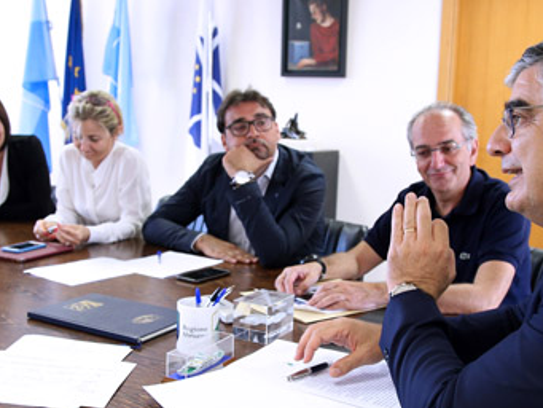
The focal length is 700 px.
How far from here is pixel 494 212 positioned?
2.07m

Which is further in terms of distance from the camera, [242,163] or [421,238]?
[242,163]

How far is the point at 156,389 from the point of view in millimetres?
1183

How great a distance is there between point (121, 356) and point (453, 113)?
1.32 m

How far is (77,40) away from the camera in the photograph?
5.46 m

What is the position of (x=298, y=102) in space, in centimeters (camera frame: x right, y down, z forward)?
(18, -69, 479)

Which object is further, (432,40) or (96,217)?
(432,40)

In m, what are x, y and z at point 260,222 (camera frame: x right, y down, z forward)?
(-0.04, 0.06, 2.38)

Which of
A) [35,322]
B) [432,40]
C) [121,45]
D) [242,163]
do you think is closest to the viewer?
[35,322]

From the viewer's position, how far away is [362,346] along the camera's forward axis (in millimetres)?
1295

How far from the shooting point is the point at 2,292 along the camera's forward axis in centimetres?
183

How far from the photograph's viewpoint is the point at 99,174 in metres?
3.12

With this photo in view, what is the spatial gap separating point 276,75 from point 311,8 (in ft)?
1.67

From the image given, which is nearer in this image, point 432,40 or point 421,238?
point 421,238

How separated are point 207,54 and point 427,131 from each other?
3061 mm

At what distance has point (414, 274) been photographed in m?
1.22

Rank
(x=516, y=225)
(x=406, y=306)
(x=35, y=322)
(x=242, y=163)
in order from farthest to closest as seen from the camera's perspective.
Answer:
(x=242, y=163), (x=516, y=225), (x=35, y=322), (x=406, y=306)

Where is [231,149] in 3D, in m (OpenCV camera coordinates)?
(-0.16, -0.22, 2.75)

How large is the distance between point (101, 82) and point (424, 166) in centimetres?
404

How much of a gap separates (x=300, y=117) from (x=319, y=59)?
40 cm

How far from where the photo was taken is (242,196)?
245 cm

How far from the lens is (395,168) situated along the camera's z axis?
4.47 m

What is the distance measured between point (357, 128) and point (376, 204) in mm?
511
